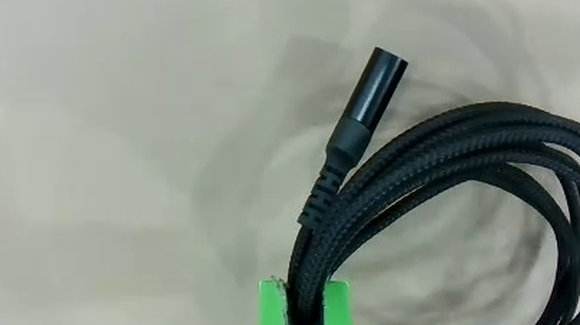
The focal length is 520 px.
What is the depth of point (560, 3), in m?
0.148
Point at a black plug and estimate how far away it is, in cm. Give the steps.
Pixel: (381, 76)
Endpoints: (306, 226), (392, 54)
Apparent size = √((392 - 306)² + (226 - 54)²) = 192 px
Actual size ≈ 5.1 cm
Distance from the camera = focal length · actual size / apparent size = 520 · 5.1 / 192 = 13.8 cm
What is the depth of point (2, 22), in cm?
14.6
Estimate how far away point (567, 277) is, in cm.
16.8
